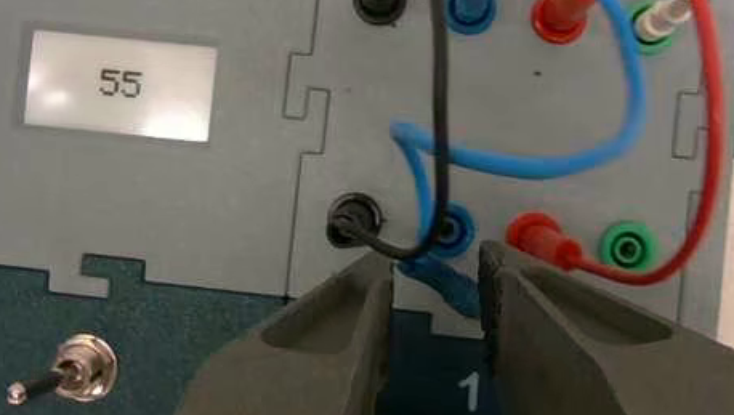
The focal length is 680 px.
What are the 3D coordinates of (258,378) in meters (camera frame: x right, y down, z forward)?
(-0.012, 0.020, 0.081)

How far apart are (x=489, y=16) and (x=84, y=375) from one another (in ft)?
0.446

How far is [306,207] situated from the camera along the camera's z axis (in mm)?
177

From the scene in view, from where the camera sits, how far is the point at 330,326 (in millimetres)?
98

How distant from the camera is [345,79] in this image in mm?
174

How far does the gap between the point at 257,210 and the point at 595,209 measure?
0.087 meters

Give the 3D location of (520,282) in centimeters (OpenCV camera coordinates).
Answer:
(2.5, 1.2, 11.3)

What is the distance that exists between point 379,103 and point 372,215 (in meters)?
0.029

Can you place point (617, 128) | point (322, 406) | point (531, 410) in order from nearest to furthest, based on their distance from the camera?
point (322, 406)
point (531, 410)
point (617, 128)

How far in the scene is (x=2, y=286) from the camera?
0.602ft

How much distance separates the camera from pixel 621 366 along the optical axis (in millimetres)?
84

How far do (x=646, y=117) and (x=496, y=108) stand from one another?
38 mm

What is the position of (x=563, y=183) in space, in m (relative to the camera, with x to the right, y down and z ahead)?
(0.050, -0.006, 0.172)

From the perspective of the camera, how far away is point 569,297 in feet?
0.354

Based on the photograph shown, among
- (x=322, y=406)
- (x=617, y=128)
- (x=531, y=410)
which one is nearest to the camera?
(x=322, y=406)

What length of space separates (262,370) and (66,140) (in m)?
0.123

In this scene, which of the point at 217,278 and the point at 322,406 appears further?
the point at 217,278

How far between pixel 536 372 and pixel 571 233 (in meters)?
0.074

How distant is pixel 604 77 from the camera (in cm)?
16.9

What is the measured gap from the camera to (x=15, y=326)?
7.24 inches

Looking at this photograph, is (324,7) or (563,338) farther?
(324,7)

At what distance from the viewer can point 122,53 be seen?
0.178 metres
